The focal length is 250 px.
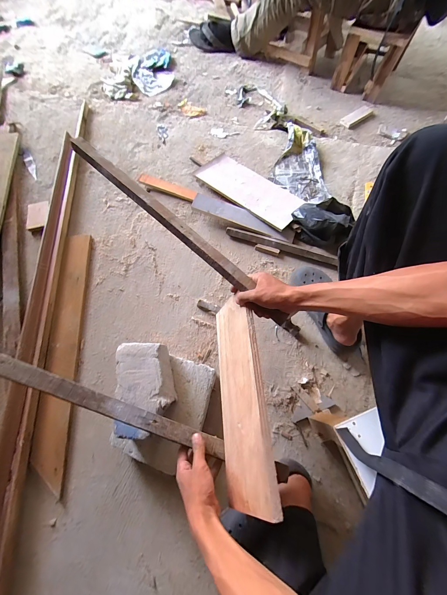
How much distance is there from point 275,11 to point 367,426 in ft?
5.00

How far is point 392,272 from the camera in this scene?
35.9cm

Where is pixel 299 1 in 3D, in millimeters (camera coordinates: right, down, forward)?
(295, -1150, 974)

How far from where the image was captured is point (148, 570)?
554 mm

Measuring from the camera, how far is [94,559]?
567mm

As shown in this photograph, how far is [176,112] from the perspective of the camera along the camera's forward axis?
1115 millimetres

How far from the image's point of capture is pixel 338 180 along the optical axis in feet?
3.05

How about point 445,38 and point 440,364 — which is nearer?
point 440,364

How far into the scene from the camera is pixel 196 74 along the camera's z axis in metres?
1.22

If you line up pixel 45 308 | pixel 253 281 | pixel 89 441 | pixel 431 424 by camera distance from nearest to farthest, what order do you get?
pixel 431 424 → pixel 253 281 → pixel 89 441 → pixel 45 308

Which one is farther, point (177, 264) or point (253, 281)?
point (177, 264)

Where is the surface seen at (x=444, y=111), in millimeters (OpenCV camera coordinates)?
(1025, -861, 1164)

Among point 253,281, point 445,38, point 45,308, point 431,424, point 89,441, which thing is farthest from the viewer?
point 445,38

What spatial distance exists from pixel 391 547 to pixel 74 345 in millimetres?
774

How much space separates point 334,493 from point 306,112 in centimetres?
141.6

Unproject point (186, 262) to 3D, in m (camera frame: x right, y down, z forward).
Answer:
(-0.122, -0.116, 0.829)

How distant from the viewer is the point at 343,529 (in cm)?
56.5

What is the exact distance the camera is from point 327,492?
595 mm

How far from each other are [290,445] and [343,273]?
44.6cm

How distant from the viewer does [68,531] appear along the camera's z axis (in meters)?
0.59

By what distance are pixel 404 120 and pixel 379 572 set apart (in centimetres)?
150.6

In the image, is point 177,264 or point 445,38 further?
point 445,38

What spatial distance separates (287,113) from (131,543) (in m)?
1.55
